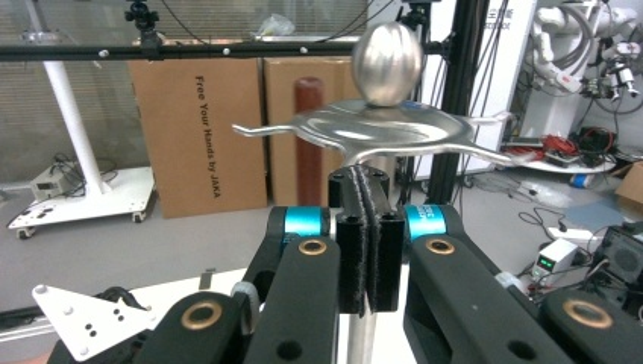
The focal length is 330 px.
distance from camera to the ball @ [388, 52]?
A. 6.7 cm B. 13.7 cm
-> B. 13.7 cm
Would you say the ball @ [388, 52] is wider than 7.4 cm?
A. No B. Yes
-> A. No
